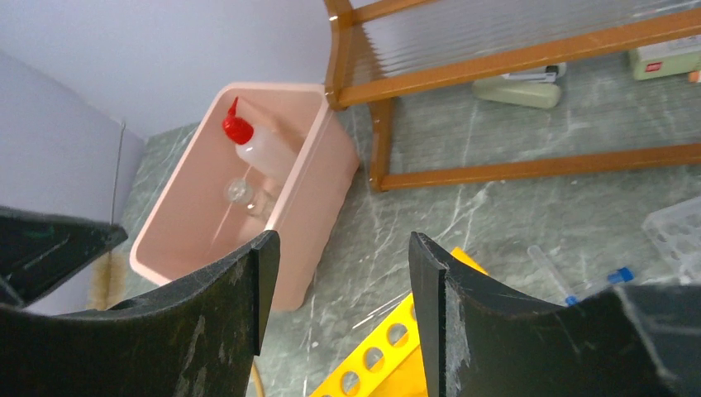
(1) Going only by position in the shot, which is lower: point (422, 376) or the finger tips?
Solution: Point (422, 376)
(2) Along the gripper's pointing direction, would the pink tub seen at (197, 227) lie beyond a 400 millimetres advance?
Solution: No
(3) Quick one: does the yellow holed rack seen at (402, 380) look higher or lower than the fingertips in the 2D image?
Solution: Lower
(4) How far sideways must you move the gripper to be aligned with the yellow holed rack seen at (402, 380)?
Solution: Right 54 millimetres
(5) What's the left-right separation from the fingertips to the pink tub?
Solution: Left 231 millimetres
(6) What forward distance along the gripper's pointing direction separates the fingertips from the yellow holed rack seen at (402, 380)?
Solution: 12 millimetres
